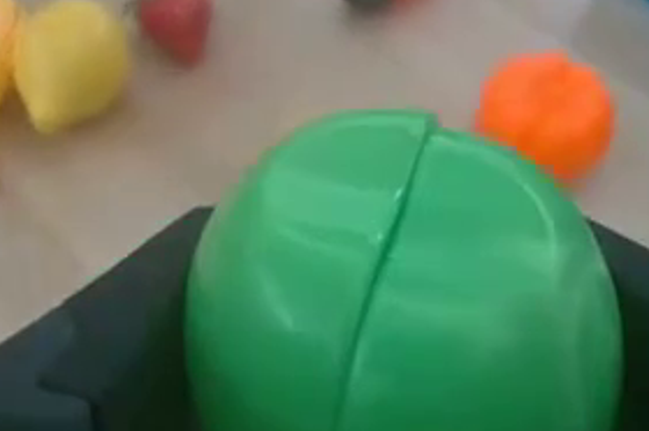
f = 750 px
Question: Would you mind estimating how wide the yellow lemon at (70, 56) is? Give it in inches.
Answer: Approx. 1.8 inches

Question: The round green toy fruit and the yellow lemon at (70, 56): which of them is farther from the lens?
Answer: The yellow lemon

